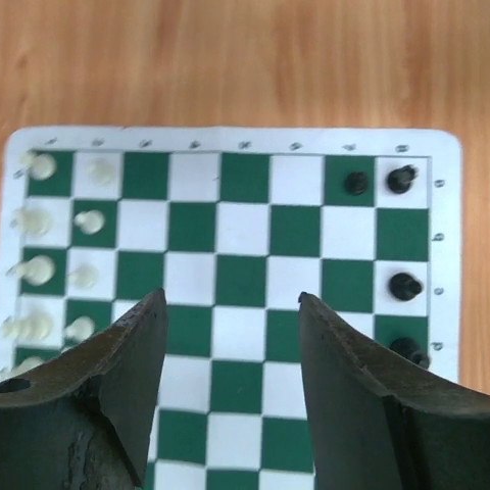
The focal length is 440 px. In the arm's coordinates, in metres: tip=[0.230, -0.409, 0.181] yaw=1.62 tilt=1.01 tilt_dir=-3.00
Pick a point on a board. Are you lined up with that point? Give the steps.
Board: pixel (239, 216)
Spot straight below the gripper: (266, 299)
Error right in the image ≈ -0.019 m
Error up in the image ≈ 0.059 m
Image right, in the arm's axes = (cos(yaw), sin(yaw)) = (cos(1.62), sin(1.62)) = (-0.049, 0.999)
Image up, in the arm's axes = (-sin(yaw), cos(yaw)) = (-0.999, -0.049)
Move = error right × image right + error up × image up = -0.019 × (-0.049, 0.999) + 0.059 × (-0.999, -0.049) = (-0.058, -0.022) m
New position = tip + move = (0.230, -0.409) + (-0.058, -0.022) = (0.172, -0.431) m
Length of the move = √((-0.058)² + (-0.022)²) = 0.062 m
Lined up (within 0.02 m)? 0.062 ≥ 0.02, so no
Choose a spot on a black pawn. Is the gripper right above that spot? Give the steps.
Black pawn: pixel (404, 174)
Spot straight below the gripper: (266, 299)
Error right in the image ≈ 0.094 m
Error up in the image ≈ 0.085 m
Image right, in the arm's axes = (cos(yaw), sin(yaw)) = (cos(1.62), sin(1.62)) = (-0.049, 0.999)
Image up, in the arm's axes = (-sin(yaw), cos(yaw)) = (-0.999, -0.049)
Move = error right × image right + error up × image up = 0.094 × (-0.049, 0.999) + 0.085 × (-0.999, -0.049) = (-0.090, 0.090) m
New position = tip + move = (0.230, -0.409) + (-0.090, 0.090) = (0.140, -0.319) m
Length of the move = √((-0.090)² + 0.090²) = 0.127 m
Lined up (within 0.02 m)? 0.127 ≥ 0.02, so no
